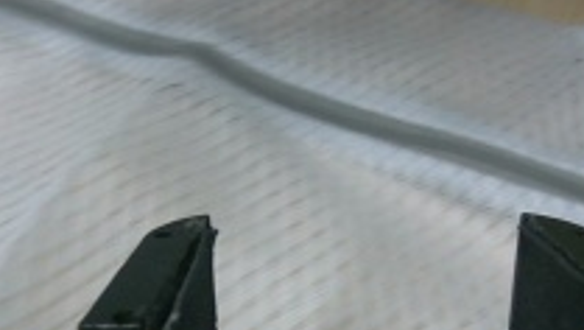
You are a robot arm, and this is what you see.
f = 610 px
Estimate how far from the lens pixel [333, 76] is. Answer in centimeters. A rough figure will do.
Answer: about 23 centimeters
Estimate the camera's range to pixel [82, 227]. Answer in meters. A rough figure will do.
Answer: about 0.19 meters
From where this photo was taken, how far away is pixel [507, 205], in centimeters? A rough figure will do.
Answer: about 19 centimeters
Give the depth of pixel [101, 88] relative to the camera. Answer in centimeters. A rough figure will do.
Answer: about 22 centimeters
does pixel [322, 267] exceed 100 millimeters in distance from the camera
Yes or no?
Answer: yes
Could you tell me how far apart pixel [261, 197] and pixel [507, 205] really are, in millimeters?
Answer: about 79 millimeters
